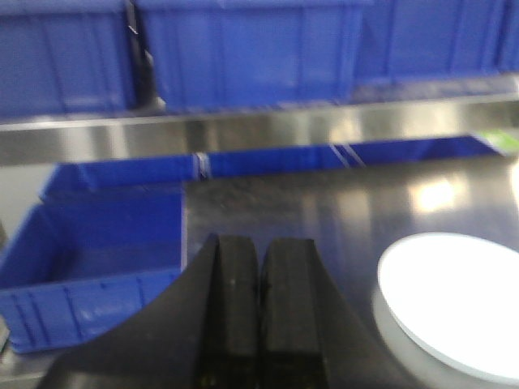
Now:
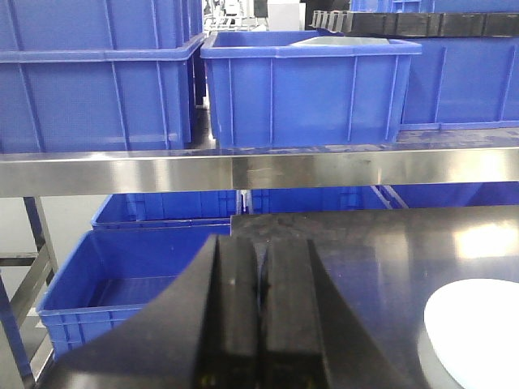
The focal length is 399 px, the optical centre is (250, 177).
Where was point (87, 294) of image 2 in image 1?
[42, 269]
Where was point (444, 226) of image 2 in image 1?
[398, 182]
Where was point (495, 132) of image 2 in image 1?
[446, 85]
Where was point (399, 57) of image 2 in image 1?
[350, 8]
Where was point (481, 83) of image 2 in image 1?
[434, 34]
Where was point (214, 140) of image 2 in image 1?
[160, 100]
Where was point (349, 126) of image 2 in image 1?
[302, 81]
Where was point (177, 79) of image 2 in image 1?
[111, 33]
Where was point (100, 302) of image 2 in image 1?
[55, 277]
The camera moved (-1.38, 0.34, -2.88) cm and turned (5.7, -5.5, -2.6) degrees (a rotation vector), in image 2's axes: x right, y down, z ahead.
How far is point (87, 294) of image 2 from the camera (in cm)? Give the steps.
In image 1: (42, 269)
Lens distortion: small
Without the rotation = (42, 269) rotated by (-5.7, 5.5, 2.6) degrees = (79, 298)
Shift in x = 79 − 87 = -8 px, too small to triangulate
Estimated depth ≈ 112.3 cm
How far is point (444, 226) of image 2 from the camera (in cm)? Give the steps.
In image 1: (398, 182)
Lens distortion: small
Without the rotation = (398, 182) rotated by (-5.7, 5.5, 2.6) degrees = (443, 231)
Shift in y = 231 − 226 = 5 px, too small to triangulate
Estimated depth ≈ 60.6 cm
